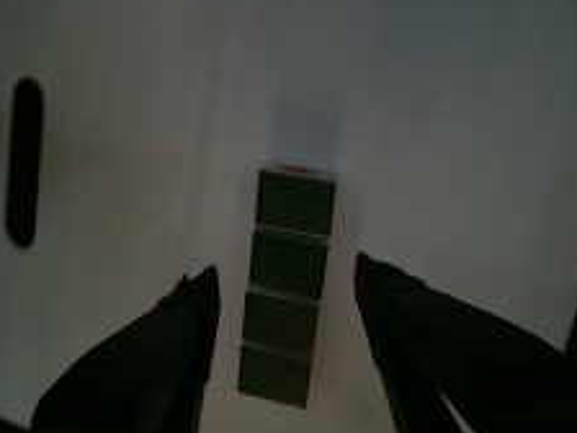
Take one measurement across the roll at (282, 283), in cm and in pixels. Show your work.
Actual size ~ 3.4 cm
Edge pixels: (252, 280), (321, 288)
Size in pixels = sqrt((321 - 252)**2 + (288 - 280)**2) = 69 px
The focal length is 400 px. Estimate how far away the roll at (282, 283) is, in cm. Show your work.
Distance from the camera = focal length * actual size / size in pixels = 400 * 3.4 / 69 = 19.7 cm
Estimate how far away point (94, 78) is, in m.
0.22
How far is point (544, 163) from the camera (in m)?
0.19
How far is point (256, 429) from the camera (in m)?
0.23
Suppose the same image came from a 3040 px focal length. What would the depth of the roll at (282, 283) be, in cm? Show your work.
Distance from the camera = focal length * actual size / size in pixels = 3040 * 3.4 / 69 = 149.8 cm
